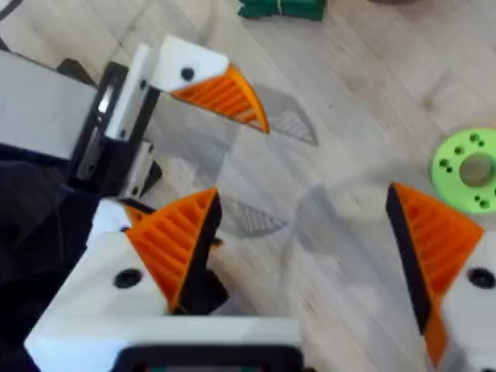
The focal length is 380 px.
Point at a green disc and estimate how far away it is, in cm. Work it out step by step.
Location: (478, 169)
Endpoints: (478, 128), (478, 213)
Apparent size = 213 − 128 = 85 px
Real size ≈ 8.6 cm
Depth = focal length × real size ÷ apparent size = 380 × 8.6 ÷ 85 = 38.4 cm
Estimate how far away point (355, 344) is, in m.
0.44
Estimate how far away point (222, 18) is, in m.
0.45
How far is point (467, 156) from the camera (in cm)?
38.4
